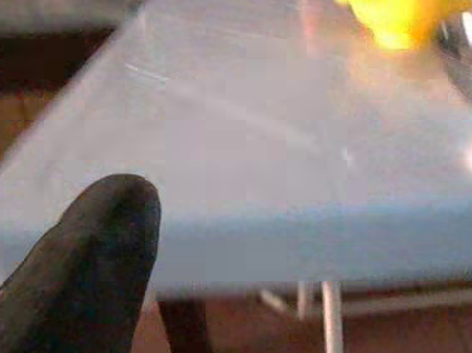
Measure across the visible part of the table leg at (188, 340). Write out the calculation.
Actual size: about 7.0 cm
Edge pixels: (170, 344), (208, 337)
Apparent size = sqrt((208 - 170)^2 + (344 - 337)^2) = 39 px
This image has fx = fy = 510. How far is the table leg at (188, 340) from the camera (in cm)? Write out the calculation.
Depth = focal length * actual size / apparent size = 510 * 7.0 / 39 = 91.5 cm
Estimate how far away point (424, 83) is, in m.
0.33
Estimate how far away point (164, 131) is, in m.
0.29
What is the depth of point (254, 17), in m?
0.52
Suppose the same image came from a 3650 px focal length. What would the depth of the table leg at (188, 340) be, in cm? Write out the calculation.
Depth = focal length * actual size / apparent size = 3650 * 7.0 / 39 = 655.1 cm
